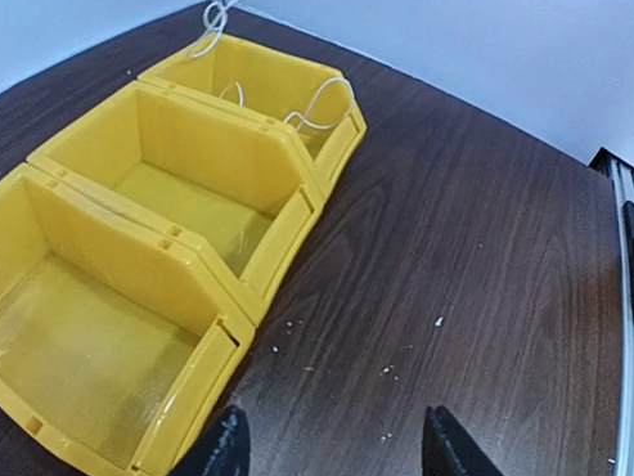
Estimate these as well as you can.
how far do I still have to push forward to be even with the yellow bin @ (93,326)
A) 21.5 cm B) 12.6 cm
B
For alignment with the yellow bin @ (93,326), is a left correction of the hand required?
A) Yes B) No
A
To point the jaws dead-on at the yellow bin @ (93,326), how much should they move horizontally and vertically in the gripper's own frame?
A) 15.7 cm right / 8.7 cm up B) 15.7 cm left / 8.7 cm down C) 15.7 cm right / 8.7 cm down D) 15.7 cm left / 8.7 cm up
B
